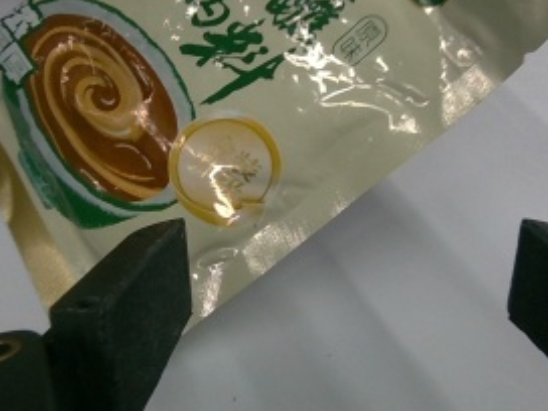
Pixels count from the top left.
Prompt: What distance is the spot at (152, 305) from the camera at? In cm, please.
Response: The camera is separated from the spot at (152, 305) by 7.6cm.

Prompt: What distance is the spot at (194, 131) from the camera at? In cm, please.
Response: The camera is separated from the spot at (194, 131) by 12.7cm.

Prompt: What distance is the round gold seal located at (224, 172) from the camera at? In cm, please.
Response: The camera is separated from the round gold seal located at (224, 172) by 12.6cm.

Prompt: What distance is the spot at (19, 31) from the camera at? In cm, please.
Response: The camera is separated from the spot at (19, 31) by 13.9cm.

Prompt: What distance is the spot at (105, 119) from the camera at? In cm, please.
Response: The camera is separated from the spot at (105, 119) by 13.1cm.

